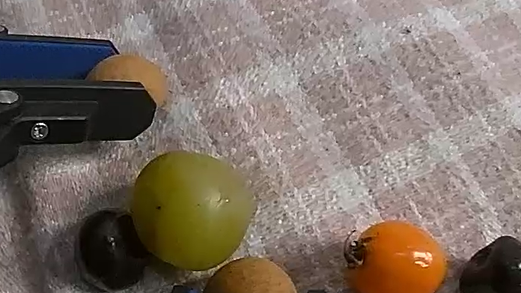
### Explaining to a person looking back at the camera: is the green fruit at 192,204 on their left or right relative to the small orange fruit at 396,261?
right

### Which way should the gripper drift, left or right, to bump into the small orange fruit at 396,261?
right

